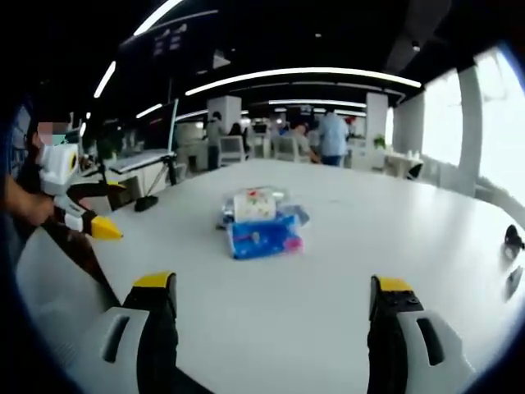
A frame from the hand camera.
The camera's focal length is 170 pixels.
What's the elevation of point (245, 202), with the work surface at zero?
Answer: 8.2 centimetres
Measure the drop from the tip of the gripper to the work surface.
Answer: 11.5 centimetres
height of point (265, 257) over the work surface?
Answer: 0.0 centimetres
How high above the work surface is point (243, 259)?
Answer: 0.0 centimetres
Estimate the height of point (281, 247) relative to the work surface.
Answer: 1.6 centimetres
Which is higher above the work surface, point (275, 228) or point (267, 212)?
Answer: point (267, 212)
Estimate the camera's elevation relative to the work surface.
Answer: 21.5 centimetres
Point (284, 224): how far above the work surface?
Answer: 3.4 centimetres
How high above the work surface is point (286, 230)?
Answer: 2.7 centimetres
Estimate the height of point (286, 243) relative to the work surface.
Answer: 2.0 centimetres
